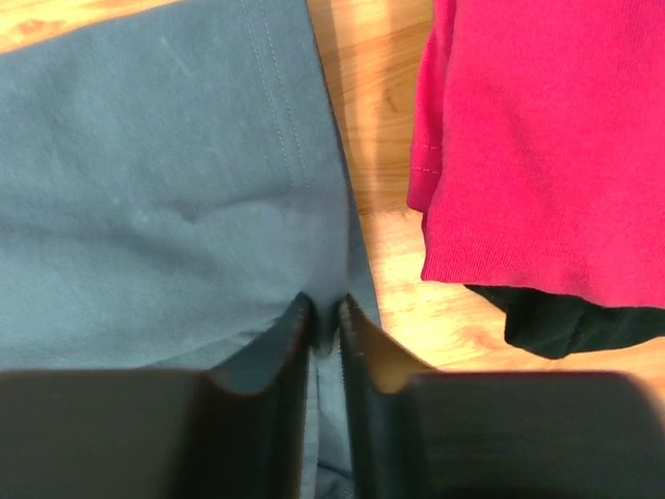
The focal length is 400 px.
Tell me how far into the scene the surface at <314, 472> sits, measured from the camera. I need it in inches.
7 in
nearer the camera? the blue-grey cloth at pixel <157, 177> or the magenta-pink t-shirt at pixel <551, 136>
the magenta-pink t-shirt
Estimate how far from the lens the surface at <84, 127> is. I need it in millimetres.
153 mm
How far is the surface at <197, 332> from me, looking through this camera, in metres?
0.17 m
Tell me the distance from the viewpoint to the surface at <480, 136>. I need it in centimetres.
10 cm
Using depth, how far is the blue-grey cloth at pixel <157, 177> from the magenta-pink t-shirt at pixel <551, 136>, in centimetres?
14 cm
